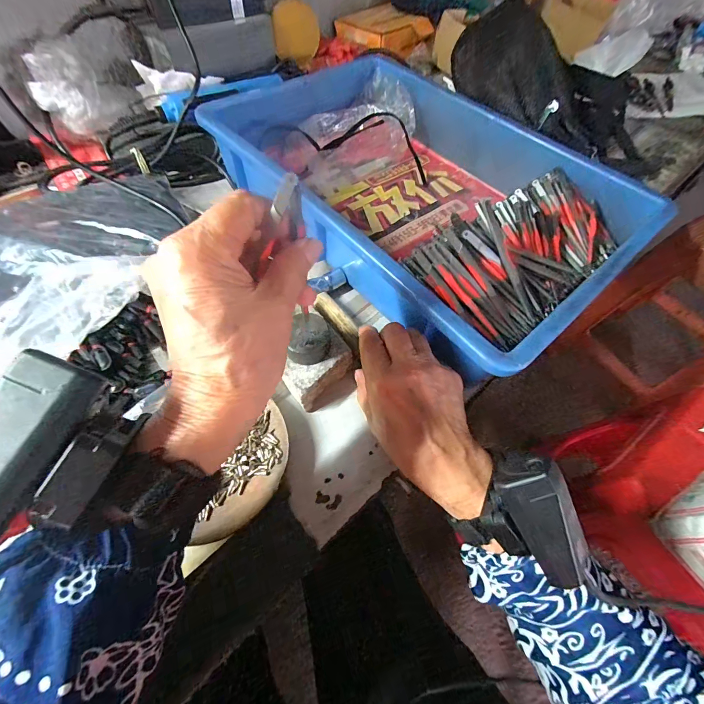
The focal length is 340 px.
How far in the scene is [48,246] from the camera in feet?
0.92

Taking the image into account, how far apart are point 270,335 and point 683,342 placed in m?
1.42

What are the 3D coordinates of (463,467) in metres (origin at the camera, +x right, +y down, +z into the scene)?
(0.075, 0.078, 0.229)

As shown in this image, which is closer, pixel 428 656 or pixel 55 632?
pixel 55 632

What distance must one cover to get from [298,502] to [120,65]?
0.61m

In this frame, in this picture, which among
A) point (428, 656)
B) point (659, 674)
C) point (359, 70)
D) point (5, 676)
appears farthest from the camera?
point (359, 70)

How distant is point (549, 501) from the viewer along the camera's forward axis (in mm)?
186

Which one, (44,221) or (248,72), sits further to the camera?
(248,72)

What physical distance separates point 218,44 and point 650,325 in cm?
137.8

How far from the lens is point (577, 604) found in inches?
8.79

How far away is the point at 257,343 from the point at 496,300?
203mm

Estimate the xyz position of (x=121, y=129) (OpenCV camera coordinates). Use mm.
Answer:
(-278, -268, 410)

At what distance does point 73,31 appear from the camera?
0.41 m

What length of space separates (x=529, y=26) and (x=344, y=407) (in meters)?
0.59

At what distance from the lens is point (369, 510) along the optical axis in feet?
1.43

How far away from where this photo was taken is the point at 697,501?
0.34 metres

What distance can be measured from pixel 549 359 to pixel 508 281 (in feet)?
2.90

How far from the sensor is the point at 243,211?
0.16 m

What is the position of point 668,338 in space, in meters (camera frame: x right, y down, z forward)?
(1.021, -0.045, 1.097)

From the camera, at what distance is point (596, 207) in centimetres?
37.0

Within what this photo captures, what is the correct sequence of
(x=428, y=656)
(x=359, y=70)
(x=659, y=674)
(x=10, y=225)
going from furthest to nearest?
(x=359, y=70)
(x=428, y=656)
(x=10, y=225)
(x=659, y=674)

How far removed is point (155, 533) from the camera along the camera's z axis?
5.22 inches

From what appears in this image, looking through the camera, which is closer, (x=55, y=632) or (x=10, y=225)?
(x=55, y=632)
